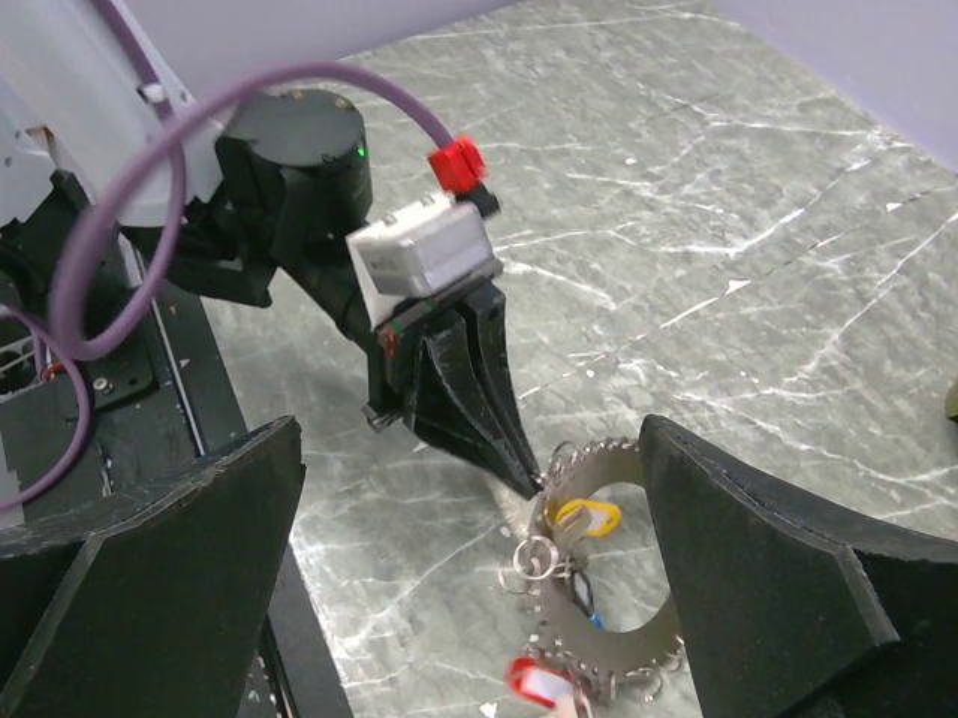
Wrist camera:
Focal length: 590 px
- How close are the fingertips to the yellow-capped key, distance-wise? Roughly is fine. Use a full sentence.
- The Euclidean distance from the gripper fingertips to the yellow-capped key is 26cm.
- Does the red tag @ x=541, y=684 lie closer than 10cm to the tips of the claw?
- No
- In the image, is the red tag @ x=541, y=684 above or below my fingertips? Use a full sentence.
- The red tag @ x=541, y=684 appears below the fingertips in the image.
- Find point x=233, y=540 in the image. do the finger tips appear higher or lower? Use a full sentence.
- In the image, the finger tips appear higher than point x=233, y=540.
